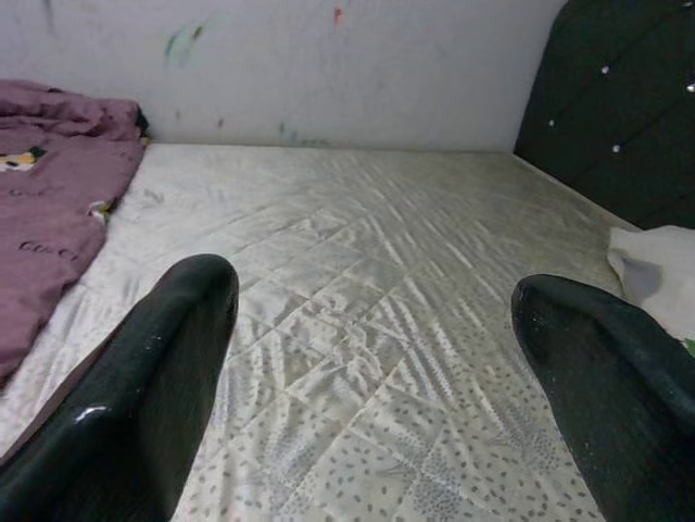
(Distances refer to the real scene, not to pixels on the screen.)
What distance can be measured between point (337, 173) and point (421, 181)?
0.793 feet

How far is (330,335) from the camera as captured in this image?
658mm

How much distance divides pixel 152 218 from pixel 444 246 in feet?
1.984

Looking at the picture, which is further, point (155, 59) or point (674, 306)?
point (155, 59)

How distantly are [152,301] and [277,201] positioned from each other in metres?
0.970

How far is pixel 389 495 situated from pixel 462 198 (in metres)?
0.870

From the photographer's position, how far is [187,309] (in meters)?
0.075

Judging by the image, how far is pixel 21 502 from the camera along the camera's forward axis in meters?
0.049

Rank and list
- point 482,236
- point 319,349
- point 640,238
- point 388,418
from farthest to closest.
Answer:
point 482,236, point 640,238, point 319,349, point 388,418

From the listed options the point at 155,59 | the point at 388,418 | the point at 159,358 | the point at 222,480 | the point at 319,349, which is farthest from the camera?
the point at 155,59

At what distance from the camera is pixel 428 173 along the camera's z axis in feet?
4.316

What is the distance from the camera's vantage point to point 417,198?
114.2 centimetres

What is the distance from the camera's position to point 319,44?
1259mm

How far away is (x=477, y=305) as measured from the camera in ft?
2.526

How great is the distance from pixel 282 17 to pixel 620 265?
1.039 m

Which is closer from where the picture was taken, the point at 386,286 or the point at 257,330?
the point at 257,330

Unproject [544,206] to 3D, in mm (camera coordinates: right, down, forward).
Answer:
(532, -151, 1212)

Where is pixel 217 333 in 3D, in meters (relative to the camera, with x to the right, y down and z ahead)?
(-0.027, 0.015, 0.091)

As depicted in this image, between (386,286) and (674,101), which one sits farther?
(674,101)

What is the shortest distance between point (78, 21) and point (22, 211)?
580 millimetres

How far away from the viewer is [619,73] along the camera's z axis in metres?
1.168

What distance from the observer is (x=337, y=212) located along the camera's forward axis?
1013mm

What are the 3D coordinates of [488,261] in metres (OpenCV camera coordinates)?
(0.281, 0.001, 0.906)
